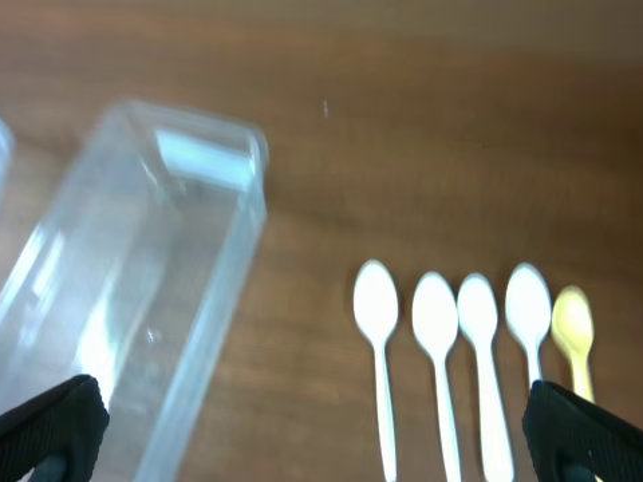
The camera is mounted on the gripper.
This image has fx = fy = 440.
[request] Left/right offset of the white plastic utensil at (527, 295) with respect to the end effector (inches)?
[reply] Right: 7.0 inches.
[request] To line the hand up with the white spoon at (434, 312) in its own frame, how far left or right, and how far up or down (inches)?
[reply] Right: 3.9 inches and down: 5.3 inches.
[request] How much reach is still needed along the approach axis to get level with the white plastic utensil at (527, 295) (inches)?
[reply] 9.5 inches.
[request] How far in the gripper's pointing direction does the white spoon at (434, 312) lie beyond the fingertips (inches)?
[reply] 9.1 inches.
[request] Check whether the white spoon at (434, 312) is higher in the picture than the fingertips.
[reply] Yes.
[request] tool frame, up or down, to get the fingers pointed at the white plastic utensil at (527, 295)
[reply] Down.
